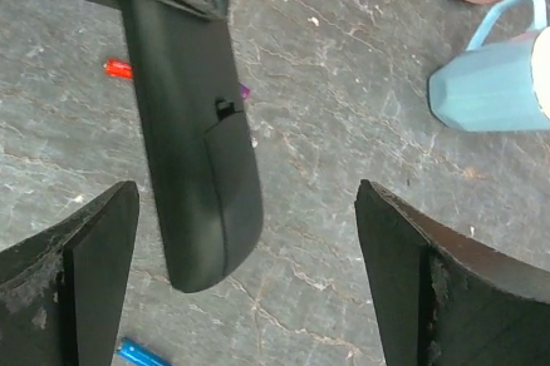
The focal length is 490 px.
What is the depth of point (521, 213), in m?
0.534
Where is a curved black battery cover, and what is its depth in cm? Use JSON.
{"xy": [202, 169], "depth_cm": 15.6}
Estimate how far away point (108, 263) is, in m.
0.116
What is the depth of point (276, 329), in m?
0.369
